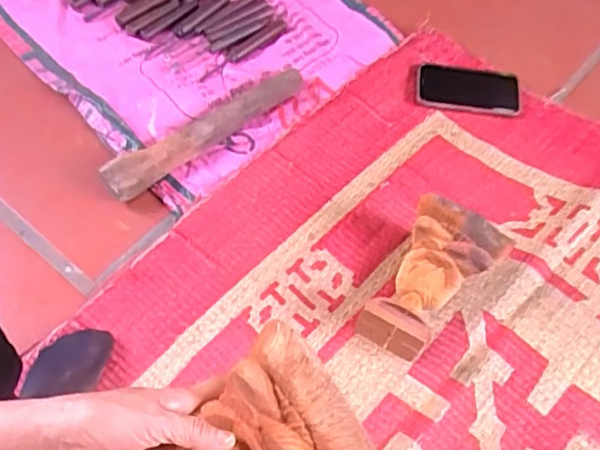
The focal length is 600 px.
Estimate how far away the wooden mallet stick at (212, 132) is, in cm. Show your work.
Edges: (108, 187), (295, 69)
Physical size ≈ 31.0 cm
Size in the image = √((295 − 108)² + (187 − 69)²) = 221 px
Distance from the camera = focal length × physical size ÷ size in the image = 600 × 31.0 ÷ 221 = 84.2 cm
